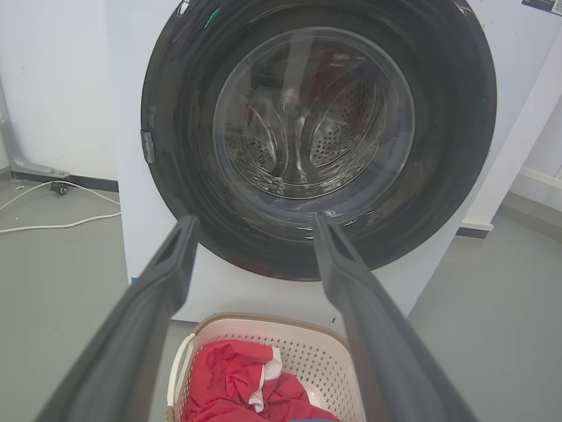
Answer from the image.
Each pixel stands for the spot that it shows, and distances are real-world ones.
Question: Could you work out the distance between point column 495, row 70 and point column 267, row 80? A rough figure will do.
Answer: I'd say 32 centimetres.

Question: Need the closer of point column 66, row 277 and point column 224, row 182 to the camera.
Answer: Closer: point column 224, row 182

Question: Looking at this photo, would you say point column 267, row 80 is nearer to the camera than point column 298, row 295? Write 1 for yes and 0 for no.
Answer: 1

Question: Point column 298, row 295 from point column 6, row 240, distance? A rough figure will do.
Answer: ~90 centimetres

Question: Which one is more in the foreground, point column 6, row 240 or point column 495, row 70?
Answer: Point column 495, row 70 is in front.

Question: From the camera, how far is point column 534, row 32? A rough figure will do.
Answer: Estimated at 37 centimetres.

